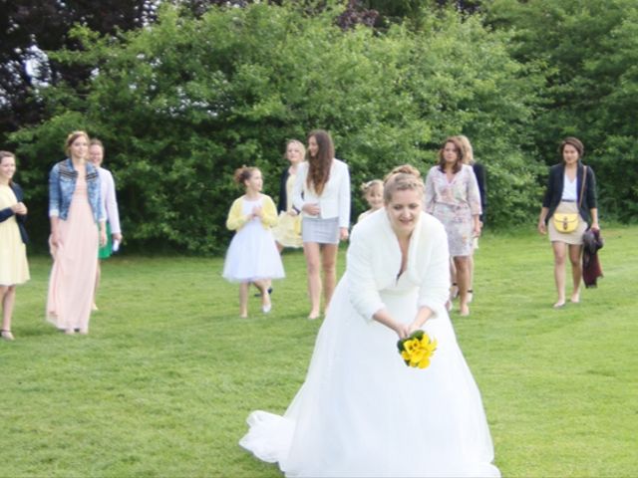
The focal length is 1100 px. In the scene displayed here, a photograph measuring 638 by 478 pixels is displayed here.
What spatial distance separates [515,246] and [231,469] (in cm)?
1592

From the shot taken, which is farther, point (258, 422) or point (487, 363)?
point (487, 363)

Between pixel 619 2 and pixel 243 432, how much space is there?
75.8 feet

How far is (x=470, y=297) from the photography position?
14.1 metres

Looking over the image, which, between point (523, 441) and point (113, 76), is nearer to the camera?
point (523, 441)

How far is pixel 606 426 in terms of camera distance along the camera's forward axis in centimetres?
783

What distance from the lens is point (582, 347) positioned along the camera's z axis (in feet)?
35.6

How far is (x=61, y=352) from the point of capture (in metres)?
11.1

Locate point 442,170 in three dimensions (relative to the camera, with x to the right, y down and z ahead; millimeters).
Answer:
(1462, -811, 13070)

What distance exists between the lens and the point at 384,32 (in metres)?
31.6

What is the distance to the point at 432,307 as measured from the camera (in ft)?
21.7

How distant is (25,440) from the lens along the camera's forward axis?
25.5 ft

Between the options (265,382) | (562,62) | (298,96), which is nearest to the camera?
(265,382)

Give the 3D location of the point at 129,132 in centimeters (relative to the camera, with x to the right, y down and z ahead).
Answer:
(-377, -211, 2183)

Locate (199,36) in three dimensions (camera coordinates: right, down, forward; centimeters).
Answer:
(-237, -403, 2188)

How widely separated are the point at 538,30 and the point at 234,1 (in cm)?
1022

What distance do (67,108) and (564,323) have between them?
1309cm

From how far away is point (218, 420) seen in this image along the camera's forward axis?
8227mm

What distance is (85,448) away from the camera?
754cm

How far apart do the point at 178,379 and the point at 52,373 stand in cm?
125

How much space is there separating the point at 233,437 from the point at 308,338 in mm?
3960

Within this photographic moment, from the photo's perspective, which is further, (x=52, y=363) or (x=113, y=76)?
(x=113, y=76)

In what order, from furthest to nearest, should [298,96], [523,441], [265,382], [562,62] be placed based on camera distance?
[562,62] > [298,96] > [265,382] > [523,441]
